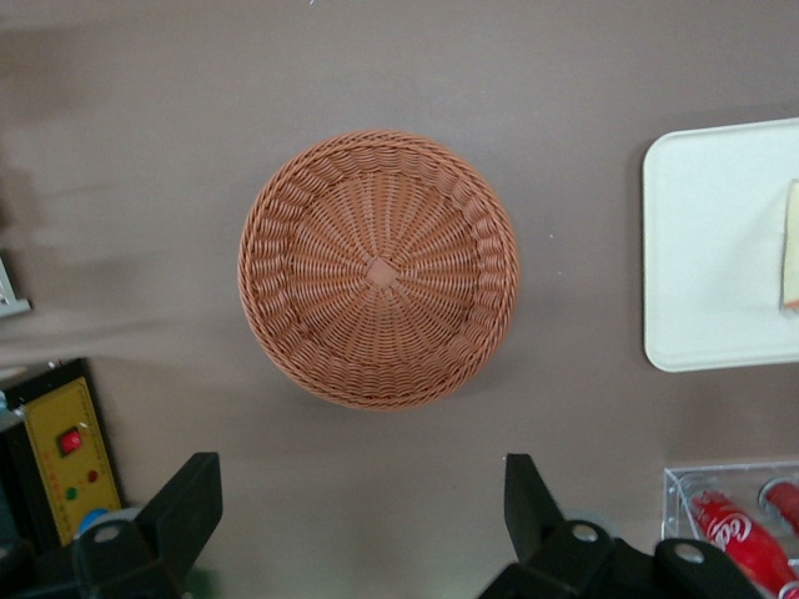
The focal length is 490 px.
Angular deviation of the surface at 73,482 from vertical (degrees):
1
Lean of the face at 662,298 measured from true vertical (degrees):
89
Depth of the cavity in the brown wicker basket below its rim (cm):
5.0
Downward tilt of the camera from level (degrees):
79
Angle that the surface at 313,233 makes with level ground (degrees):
5
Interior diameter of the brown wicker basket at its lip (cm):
27.4
